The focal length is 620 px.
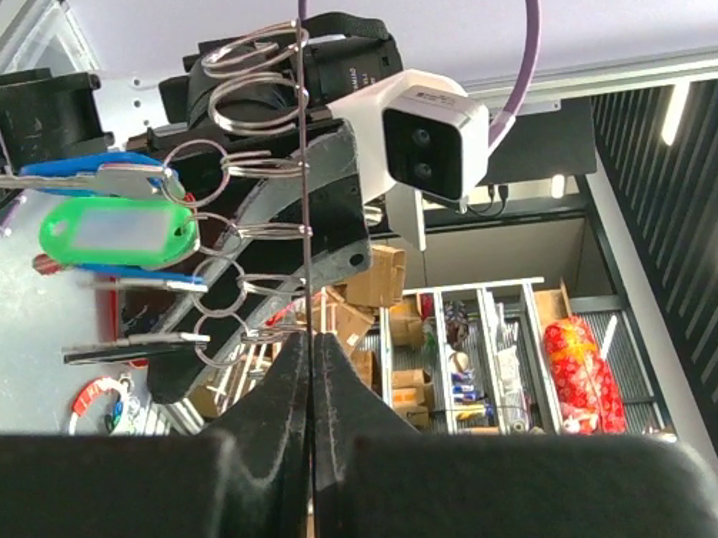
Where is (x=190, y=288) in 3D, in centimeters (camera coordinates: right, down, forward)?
(-6.0, 0.7, 21.6)

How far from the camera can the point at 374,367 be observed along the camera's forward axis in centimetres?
445.0

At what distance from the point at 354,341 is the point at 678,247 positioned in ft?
7.658

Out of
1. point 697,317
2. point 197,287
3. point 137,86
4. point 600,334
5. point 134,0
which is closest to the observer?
point 197,287

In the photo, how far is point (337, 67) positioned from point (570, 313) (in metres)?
4.470

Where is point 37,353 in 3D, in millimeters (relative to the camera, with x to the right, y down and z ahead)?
(-332, 87, 614)

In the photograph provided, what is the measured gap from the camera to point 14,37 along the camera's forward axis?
62.7 centimetres

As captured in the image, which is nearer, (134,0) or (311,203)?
(311,203)

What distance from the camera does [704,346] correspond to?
4.224 m

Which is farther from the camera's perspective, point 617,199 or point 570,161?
point 617,199

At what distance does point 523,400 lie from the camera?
4.194 metres

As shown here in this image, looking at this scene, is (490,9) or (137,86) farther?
(490,9)

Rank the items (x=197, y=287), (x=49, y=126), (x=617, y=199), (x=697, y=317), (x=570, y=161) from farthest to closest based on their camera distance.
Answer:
(x=617, y=199), (x=697, y=317), (x=570, y=161), (x=49, y=126), (x=197, y=287)

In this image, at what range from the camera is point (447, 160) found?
0.274 m

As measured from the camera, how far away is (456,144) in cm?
26.6

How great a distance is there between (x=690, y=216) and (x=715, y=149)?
0.508m

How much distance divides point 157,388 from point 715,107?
4.302 metres

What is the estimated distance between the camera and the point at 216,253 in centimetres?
22.7

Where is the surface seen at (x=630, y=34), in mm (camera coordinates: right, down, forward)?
(353, -306, 812)

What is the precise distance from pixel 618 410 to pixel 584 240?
4.745 feet

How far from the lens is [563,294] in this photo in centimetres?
458.6

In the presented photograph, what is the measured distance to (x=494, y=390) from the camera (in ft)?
13.840

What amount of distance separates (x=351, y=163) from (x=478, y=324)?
442.0cm
